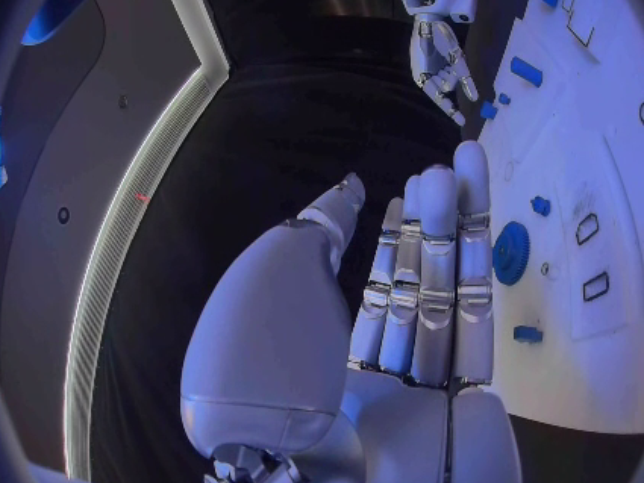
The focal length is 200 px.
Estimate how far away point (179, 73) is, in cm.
96.4
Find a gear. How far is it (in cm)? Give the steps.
Location: (512, 253)
Opposite edges: (511, 221), (511, 285)
Size in the image = 285 - 221 = 64 px
Actual size ~ 6.2 cm
Depth = focal length * actual size / size in the image = 200 * 6.2 / 64 = 19.4 cm
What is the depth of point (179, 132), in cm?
104.1
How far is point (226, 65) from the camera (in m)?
1.22
